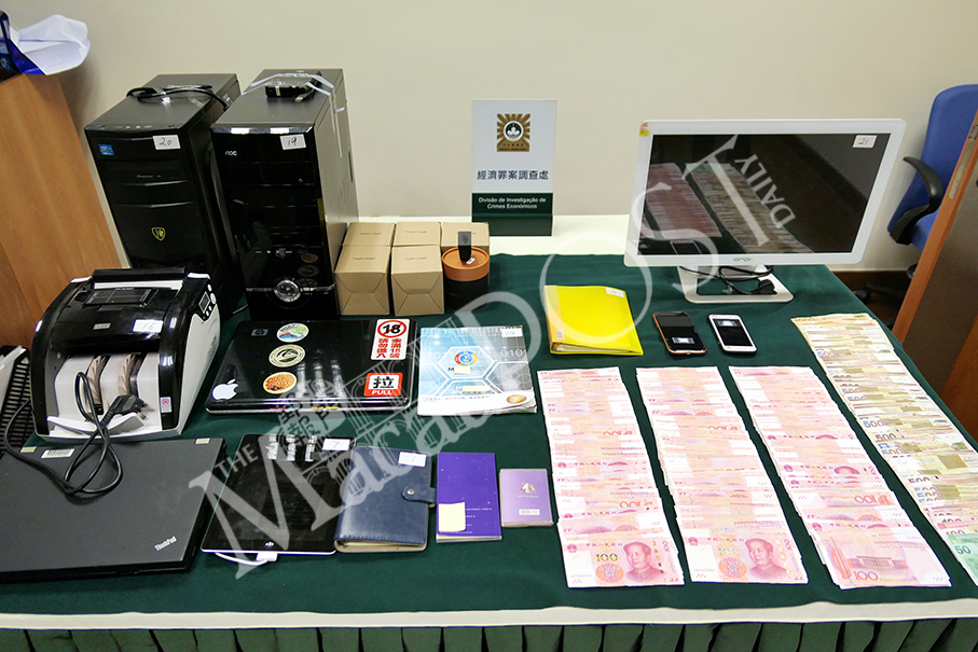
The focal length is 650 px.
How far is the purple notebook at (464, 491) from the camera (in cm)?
98.2
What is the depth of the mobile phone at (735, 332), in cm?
134.6
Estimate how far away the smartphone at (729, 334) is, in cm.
134.6
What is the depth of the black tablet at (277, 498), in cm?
99.1
